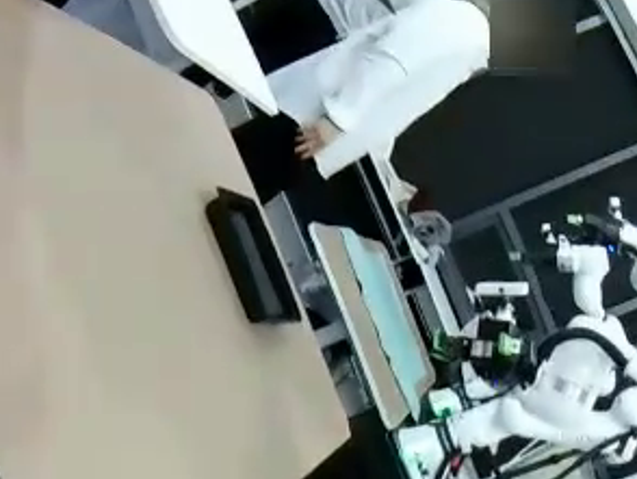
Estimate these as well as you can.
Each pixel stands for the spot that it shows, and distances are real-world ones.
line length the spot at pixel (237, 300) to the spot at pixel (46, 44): 15.0 in
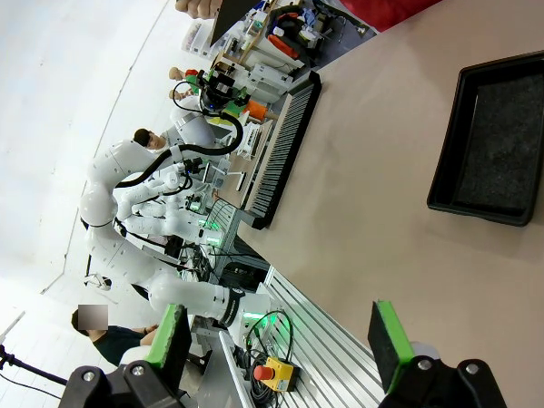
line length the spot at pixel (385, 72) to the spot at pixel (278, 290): 29.4 in
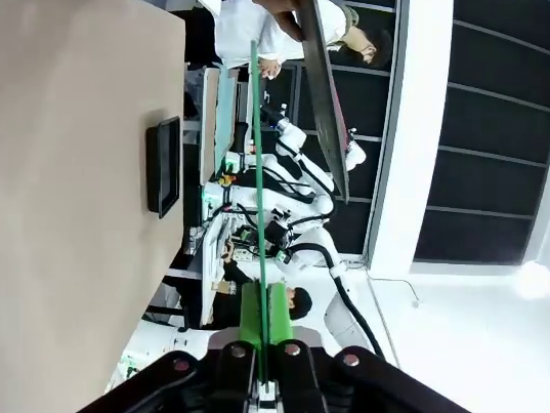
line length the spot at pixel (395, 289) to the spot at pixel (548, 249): 107.2 in
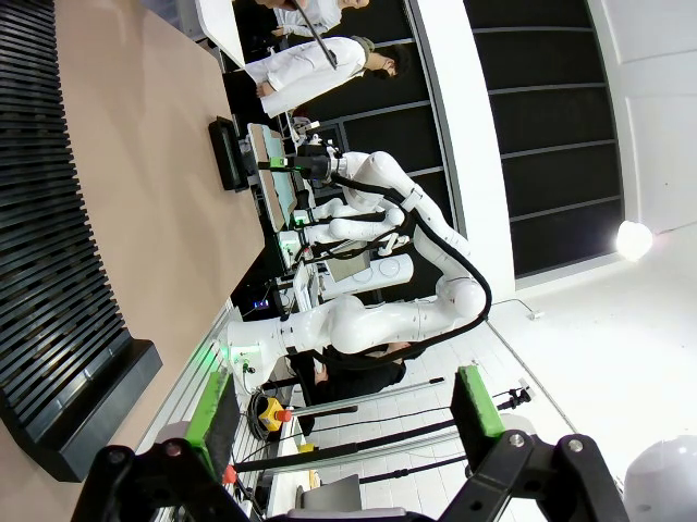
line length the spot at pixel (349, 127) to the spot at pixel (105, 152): 185.1 in
